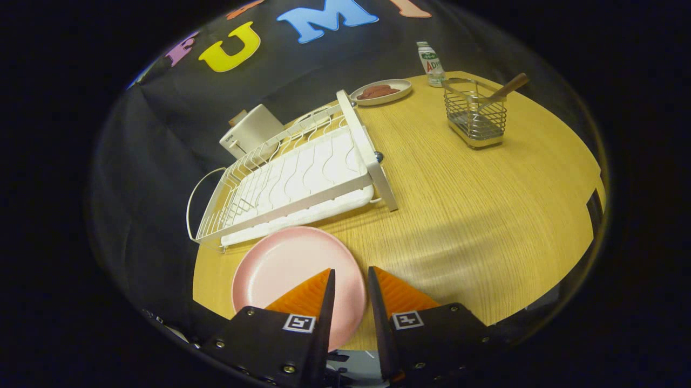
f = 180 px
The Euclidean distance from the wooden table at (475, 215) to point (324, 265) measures 18cm.
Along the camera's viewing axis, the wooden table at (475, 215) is 15cm out.
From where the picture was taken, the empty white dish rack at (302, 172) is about 35cm away.
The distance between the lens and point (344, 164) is 30cm.
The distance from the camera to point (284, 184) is 35cm.
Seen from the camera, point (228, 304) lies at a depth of 21cm.
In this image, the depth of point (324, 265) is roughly 19cm.
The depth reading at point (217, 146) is 70cm.
